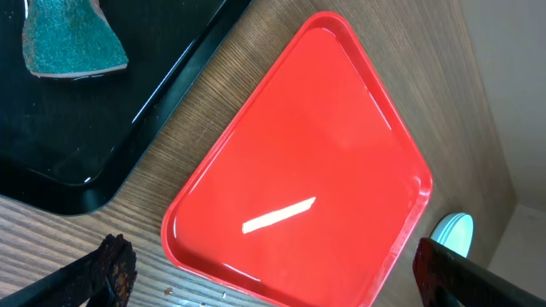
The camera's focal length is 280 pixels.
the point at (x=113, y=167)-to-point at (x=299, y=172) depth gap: 4.8 inches
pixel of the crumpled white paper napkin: no crumpled white paper napkin visible
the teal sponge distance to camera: 6.4 inches
